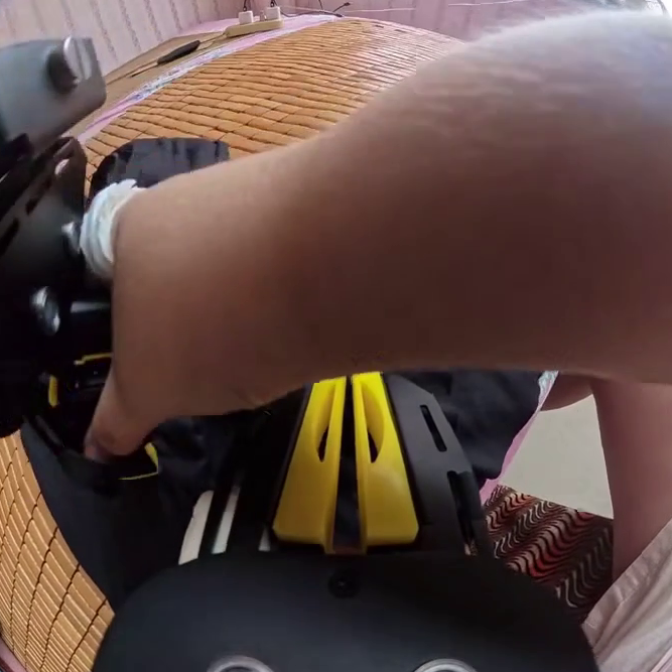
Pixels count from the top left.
**Can you tell if the spot at [291, 517] is more than 8 cm away from the camera? (yes/no)**
No

**distance from camera to the spot at [393, 515]?**
Roughly 6.0 cm

**Depth estimate for the spot at [239, 125], please.**
Roughly 32.4 cm

**Pick the farther one: the spot at [320, 109] or the spot at [306, 599].**
The spot at [320, 109]

